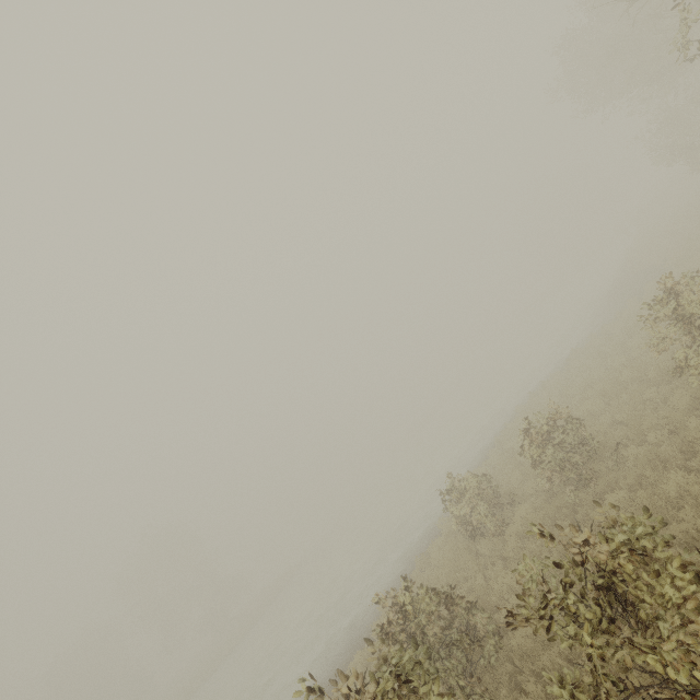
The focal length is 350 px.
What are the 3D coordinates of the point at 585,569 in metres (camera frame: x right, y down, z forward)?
(2.40, 2.23, 3.57)

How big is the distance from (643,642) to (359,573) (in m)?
20.7

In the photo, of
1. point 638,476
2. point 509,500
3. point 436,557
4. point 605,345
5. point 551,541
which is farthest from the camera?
point 605,345

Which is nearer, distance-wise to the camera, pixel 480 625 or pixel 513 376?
pixel 480 625

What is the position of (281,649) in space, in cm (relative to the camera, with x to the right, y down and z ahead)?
(-414, 1810, 2117)

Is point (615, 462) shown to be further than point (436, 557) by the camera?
No

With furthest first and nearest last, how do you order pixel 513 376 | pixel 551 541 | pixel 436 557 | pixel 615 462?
pixel 513 376
pixel 436 557
pixel 615 462
pixel 551 541

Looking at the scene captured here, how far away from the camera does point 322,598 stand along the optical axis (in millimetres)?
23125

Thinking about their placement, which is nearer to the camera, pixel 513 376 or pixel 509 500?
pixel 509 500

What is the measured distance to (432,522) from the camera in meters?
17.1

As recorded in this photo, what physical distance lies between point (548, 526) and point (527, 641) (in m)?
3.41

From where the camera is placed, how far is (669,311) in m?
7.34

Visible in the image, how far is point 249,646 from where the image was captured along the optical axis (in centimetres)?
2938

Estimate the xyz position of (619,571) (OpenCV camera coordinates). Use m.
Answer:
(2.72, 2.23, 3.53)

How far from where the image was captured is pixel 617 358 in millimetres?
12867
